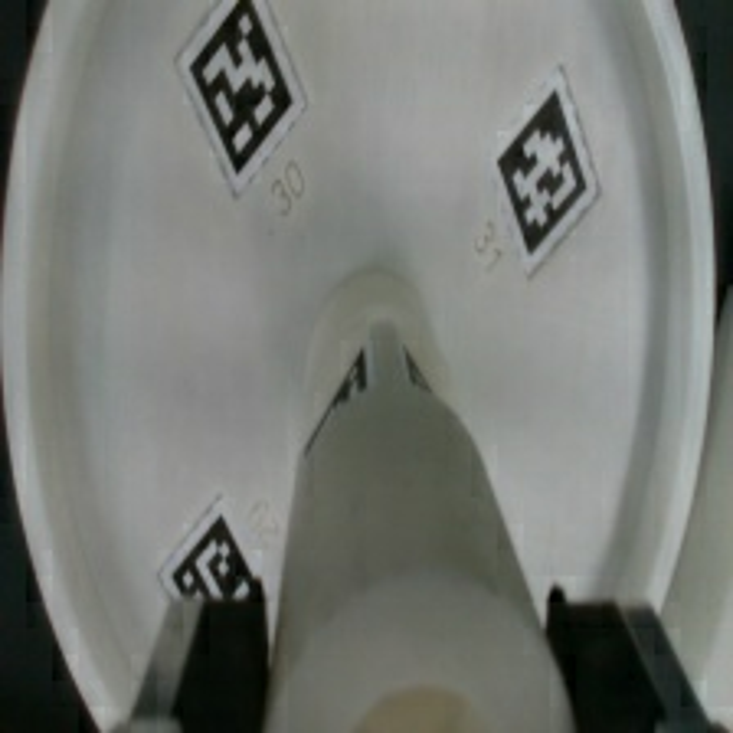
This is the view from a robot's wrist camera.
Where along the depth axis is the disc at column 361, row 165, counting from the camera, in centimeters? Around 15.1 centimeters.
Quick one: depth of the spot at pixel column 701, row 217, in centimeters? Depth: 14.9 centimeters.
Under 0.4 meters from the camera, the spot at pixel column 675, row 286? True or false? True
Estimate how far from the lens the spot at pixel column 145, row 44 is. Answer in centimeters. 14.3 centimeters, roughly.
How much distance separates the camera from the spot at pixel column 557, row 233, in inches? The depth is 6.3 inches.
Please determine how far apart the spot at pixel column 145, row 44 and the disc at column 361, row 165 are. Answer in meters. Close to 0.062 meters.
